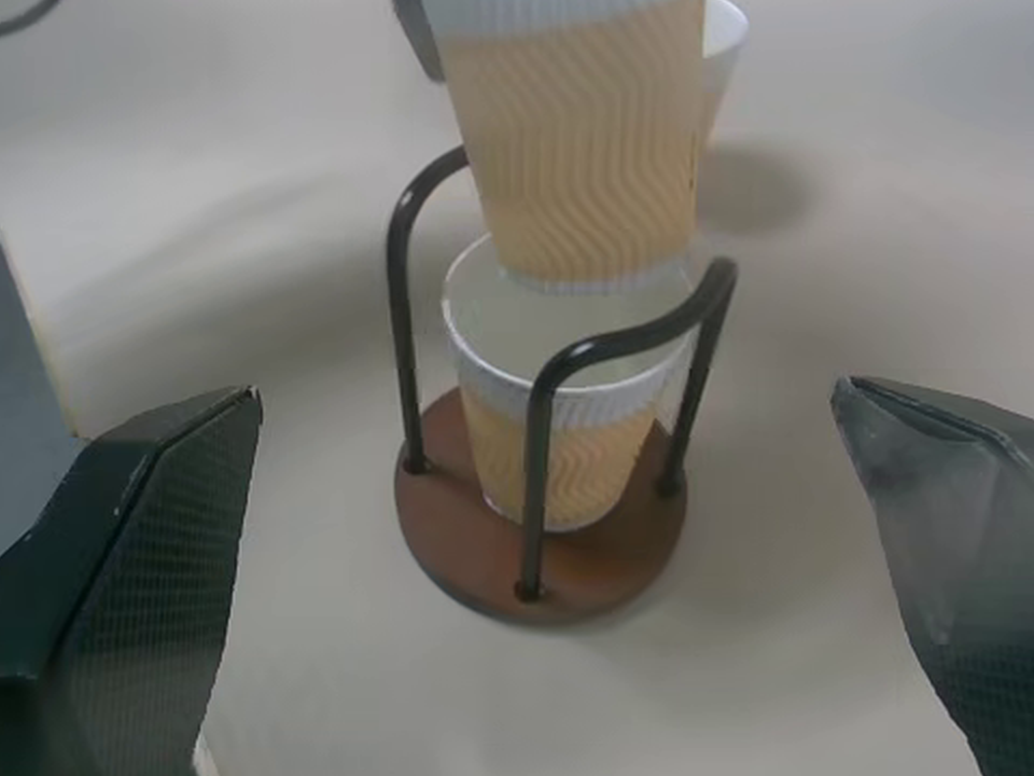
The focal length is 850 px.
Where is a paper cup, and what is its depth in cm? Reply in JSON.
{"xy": [565, 20], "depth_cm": 17.2}
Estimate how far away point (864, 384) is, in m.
0.097
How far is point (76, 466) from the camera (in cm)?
7.4
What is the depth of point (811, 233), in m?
0.416
